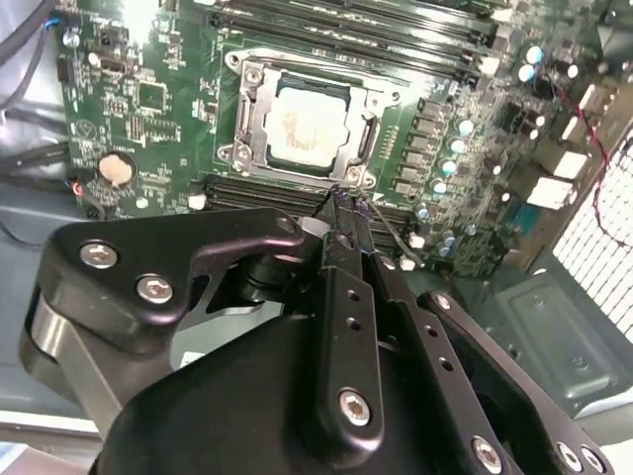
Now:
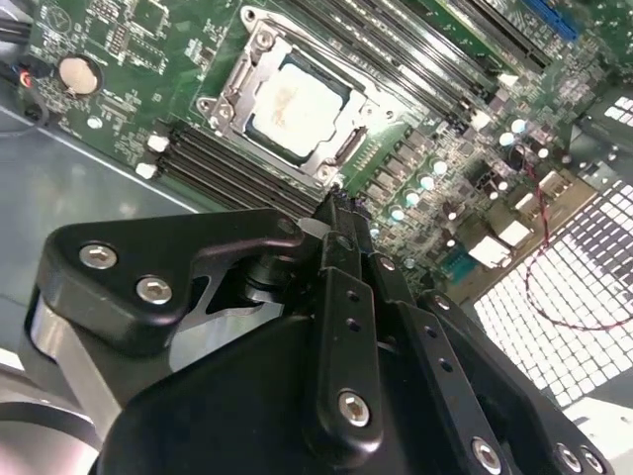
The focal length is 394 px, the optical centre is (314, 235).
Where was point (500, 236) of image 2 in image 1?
[556, 172]
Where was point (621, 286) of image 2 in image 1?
out of view
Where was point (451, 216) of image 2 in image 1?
[496, 170]
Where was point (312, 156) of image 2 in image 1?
[336, 163]
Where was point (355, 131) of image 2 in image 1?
[368, 124]
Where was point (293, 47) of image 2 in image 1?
[282, 72]
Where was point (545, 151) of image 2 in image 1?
[575, 68]
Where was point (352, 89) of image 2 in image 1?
[350, 87]
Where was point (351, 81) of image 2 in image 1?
[347, 80]
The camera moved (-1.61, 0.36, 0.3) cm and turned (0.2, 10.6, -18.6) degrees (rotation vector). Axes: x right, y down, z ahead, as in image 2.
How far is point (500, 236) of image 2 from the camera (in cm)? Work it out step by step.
In image 1: (556, 172)
Lens distortion: small
Corrected for the turn = (556, 172) rotated by (-0.2, -10.6, 18.6) degrees = (472, 241)
Disparity in x = 472 - 500 = -28 px
Pixels from centre = 472 - 314 = 158 px
Depth = (focal length * move right - pixels from centre * move ahead) / disparity = (394 * (-1.61) - 158 * 0.3) / (-28) = (-634.34 - 47.4) / (-28) = -681.74 / (-28) = 24.3 cm
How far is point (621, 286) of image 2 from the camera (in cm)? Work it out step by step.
In image 1: out of view, so can't triangulate
Depth ~ 18.5 cm
